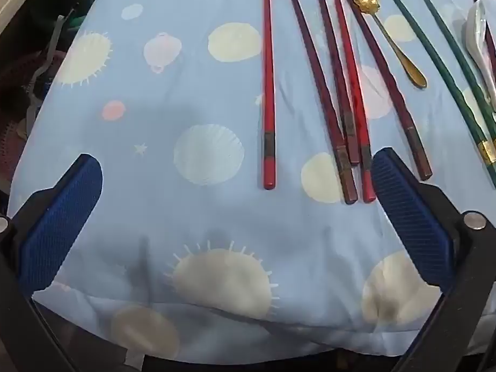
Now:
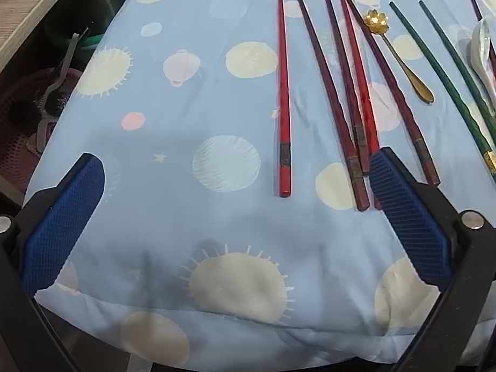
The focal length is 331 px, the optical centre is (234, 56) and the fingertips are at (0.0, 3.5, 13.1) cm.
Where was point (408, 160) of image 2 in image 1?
[401, 151]
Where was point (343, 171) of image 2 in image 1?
[330, 162]
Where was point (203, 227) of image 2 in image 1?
[187, 223]
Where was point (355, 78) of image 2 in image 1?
[344, 61]
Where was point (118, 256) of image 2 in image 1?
[105, 252]
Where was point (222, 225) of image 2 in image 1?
[205, 219]
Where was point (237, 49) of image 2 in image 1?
[220, 31]
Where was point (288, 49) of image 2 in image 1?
[273, 30]
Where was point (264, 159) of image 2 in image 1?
[247, 149]
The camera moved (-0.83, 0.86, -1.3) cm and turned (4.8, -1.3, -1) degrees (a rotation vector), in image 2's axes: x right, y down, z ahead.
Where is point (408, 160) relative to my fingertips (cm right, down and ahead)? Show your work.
In image 1: (401, 151)
Lens distortion: too large to triangulate
Depth ≈ 21.0 cm
Right of the camera ≈ 12.8 cm
Down from the camera ≈ 7.6 cm
Offset = (right, down, depth) - fingertips = (12.8, 7.6, 21.0) - (0.0, 3.5, 13.1) = (12.8, 4.1, 7.9) cm
Between the fingers? no
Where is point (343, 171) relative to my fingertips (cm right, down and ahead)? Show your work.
In image 1: (330, 162)
Lens distortion: too large to triangulate
Depth ≈ 21.2 cm
Right of the camera ≈ 7.7 cm
Down from the camera ≈ 8.0 cm
Offset = (right, down, depth) - fingertips = (7.7, 8.0, 21.2) - (0.0, 3.5, 13.1) = (7.7, 4.5, 8.1) cm
Between the fingers? no
